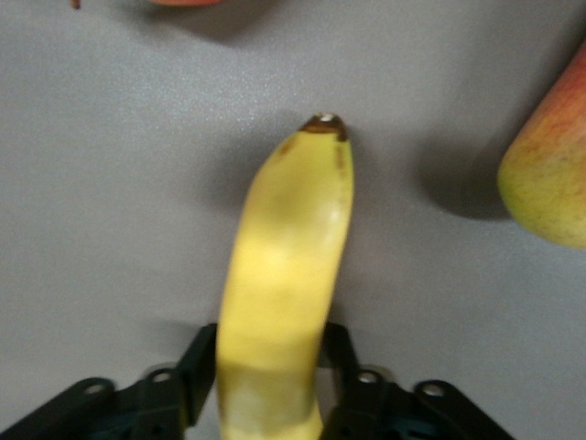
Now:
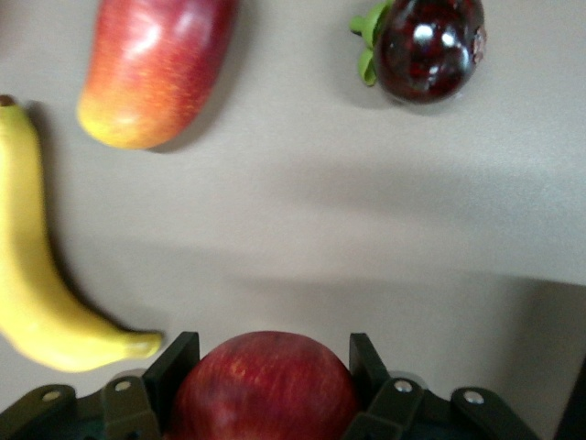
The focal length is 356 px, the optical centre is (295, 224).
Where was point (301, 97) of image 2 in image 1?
out of view
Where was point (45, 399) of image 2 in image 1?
on the gripper
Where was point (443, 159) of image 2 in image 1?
out of view
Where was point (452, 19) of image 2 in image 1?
out of view
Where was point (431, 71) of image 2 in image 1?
out of view
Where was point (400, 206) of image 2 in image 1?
out of view
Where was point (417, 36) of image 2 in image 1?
out of view
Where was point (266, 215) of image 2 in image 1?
out of view
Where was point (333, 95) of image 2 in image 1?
out of view
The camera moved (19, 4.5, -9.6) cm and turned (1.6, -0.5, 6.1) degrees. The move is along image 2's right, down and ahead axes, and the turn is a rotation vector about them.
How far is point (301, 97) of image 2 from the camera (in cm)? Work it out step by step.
Same point in image 1: out of view, so can't triangulate
Depth ~ 22.5 cm
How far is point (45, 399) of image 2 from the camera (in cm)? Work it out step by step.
Same point in image 1: it moves with the camera, so can't triangulate
Depth ~ 10.1 cm
